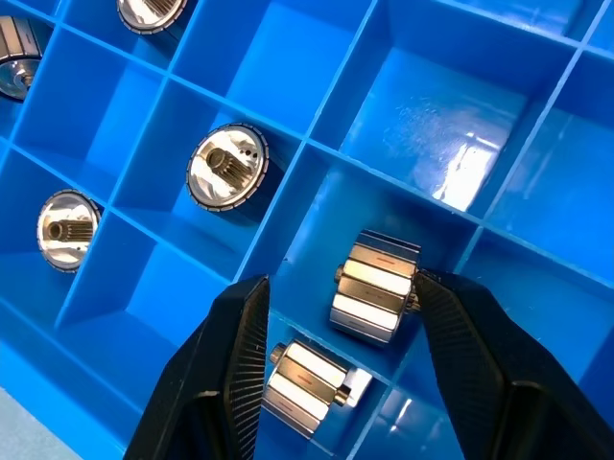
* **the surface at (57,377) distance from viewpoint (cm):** 12.0
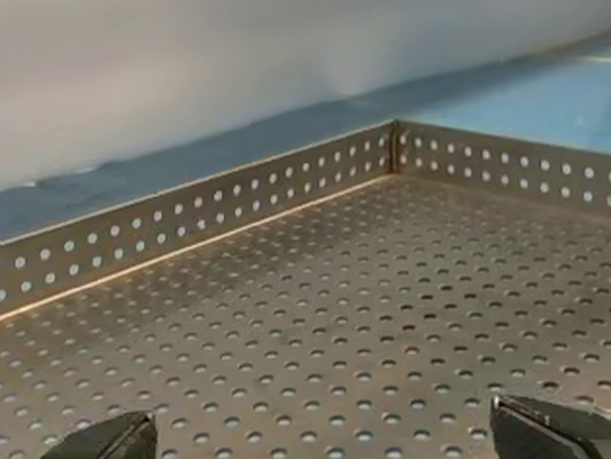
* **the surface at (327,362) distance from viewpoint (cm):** 36.2
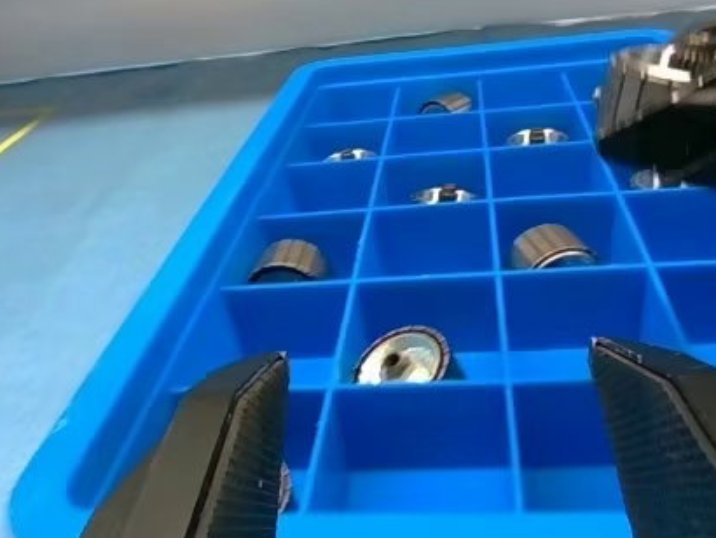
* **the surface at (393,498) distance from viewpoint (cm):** 20.9
